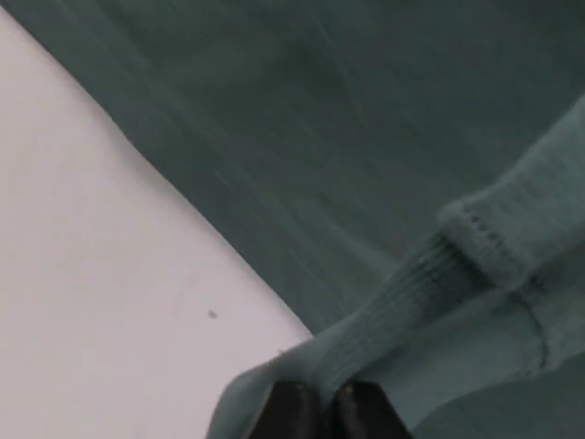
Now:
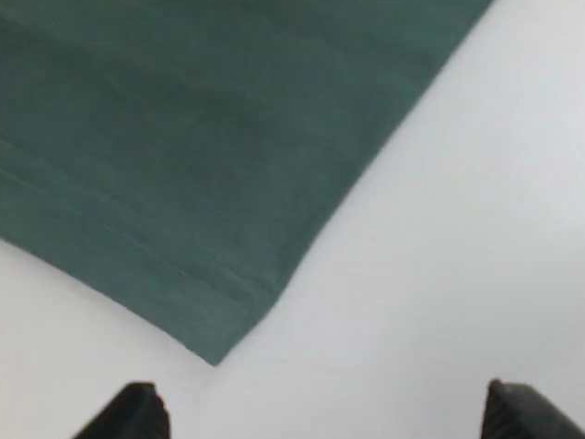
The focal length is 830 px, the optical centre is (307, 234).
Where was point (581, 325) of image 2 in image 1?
out of view
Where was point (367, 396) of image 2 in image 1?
out of view
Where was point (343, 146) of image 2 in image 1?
out of view
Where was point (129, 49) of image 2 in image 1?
out of view
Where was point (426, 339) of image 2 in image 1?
out of view
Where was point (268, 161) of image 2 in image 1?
out of view
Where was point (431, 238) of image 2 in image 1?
out of view
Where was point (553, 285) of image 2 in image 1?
out of view
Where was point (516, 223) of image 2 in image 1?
out of view
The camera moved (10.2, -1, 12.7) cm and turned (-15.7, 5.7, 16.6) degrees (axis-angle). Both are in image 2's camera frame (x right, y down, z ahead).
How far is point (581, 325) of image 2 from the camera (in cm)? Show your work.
Match in image 1: out of view, so can't triangulate
Depth by eye ≈ 18.5 cm
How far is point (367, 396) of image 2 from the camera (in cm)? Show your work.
Match in image 1: out of view, so can't triangulate
Depth by eye ≈ 19.8 cm
